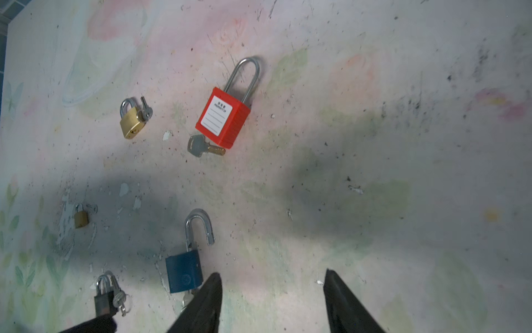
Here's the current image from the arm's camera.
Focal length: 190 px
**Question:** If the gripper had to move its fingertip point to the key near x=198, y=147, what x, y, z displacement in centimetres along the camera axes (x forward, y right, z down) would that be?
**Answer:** (12.2, -8.2, -7.9)

